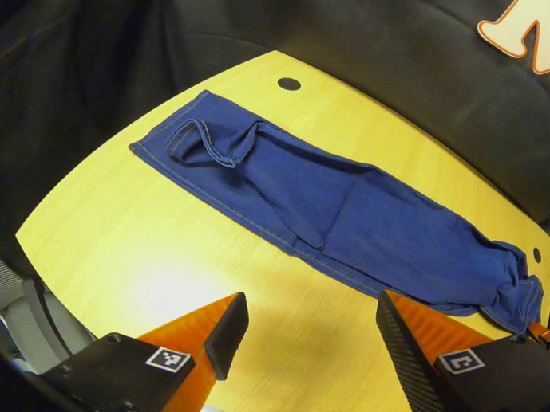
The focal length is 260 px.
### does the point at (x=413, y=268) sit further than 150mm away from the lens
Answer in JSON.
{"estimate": true}

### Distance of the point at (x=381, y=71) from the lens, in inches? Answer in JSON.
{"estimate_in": 17.7}

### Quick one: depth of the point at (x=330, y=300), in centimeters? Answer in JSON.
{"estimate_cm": 30.1}

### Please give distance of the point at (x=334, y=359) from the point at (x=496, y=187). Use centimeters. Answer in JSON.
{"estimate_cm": 62.8}

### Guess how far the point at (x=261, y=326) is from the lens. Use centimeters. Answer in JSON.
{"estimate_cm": 27.3}

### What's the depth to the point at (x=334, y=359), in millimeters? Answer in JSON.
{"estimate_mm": 261}

